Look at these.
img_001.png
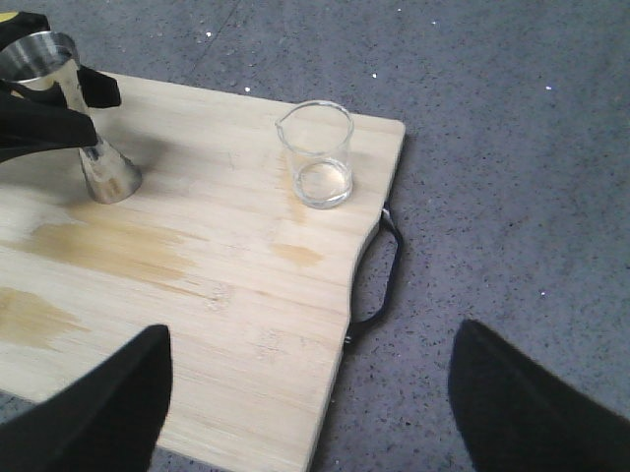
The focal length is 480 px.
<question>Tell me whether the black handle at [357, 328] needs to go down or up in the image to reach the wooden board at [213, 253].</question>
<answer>Up.</answer>
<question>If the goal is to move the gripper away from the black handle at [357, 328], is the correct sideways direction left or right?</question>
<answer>Left.</answer>
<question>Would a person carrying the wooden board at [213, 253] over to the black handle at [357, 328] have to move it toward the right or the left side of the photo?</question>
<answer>Right.</answer>
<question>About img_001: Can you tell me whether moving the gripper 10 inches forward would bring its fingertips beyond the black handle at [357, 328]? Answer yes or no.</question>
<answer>Yes.</answer>
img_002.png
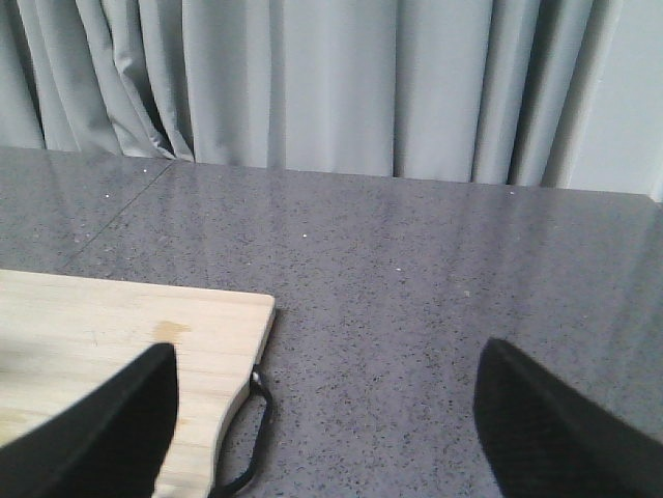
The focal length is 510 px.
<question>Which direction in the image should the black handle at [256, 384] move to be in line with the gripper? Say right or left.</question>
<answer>Right.</answer>
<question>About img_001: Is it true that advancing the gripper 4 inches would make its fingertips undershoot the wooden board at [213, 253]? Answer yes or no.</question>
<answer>Yes.</answer>
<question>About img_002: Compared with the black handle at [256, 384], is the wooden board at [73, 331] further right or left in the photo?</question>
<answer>Left.</answer>
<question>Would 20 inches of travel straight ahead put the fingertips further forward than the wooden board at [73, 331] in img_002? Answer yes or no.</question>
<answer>Yes.</answer>
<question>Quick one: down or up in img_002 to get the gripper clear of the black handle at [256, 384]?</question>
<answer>Up.</answer>
